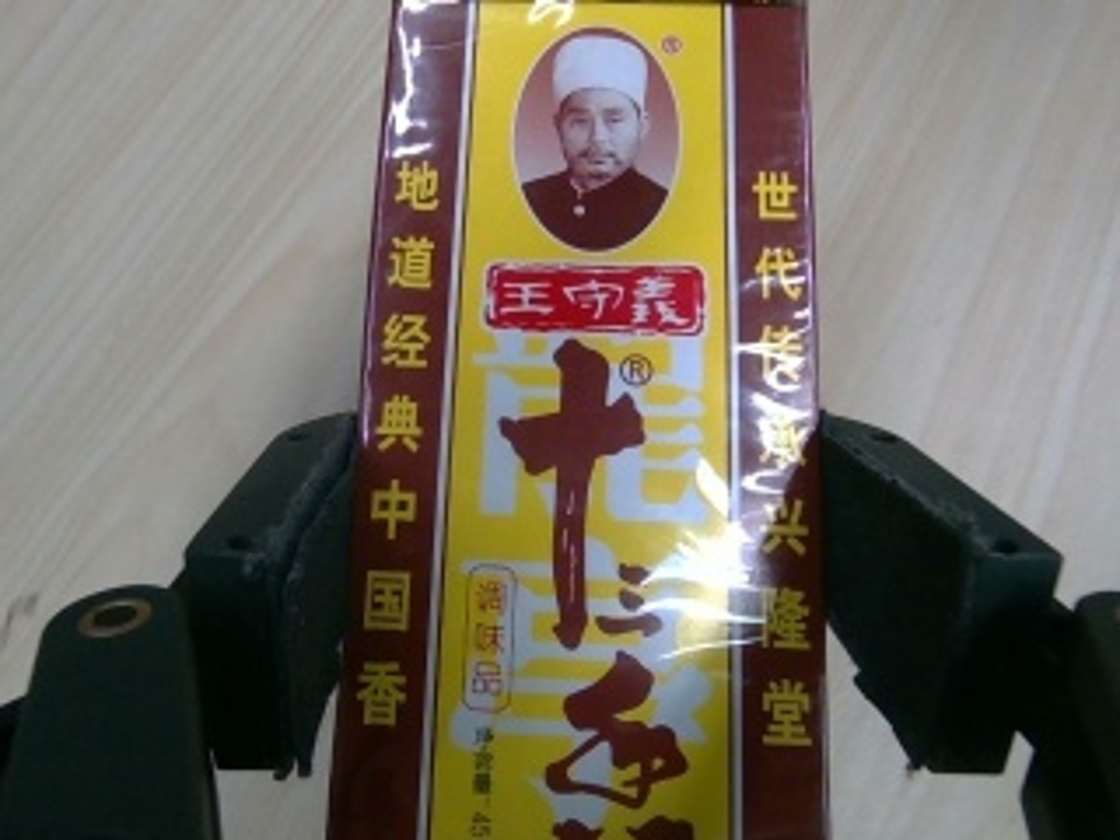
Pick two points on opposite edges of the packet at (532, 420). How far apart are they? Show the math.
Physical size ≈ 5.1 cm
Endpoints: (362, 420), (813, 420)
Apparent size = 813 − 362 = 451 px
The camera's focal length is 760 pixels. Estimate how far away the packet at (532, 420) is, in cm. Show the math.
Distance = focal length × physical size / apparent size = 760 × 5.1 / 451 = 8.6 cm
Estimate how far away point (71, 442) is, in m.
0.182
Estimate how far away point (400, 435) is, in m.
0.085
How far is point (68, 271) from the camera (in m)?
0.197
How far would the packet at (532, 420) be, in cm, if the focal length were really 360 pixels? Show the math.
Distance = focal length × physical size / apparent size = 360 × 5.1 / 451 = 4.1 cm
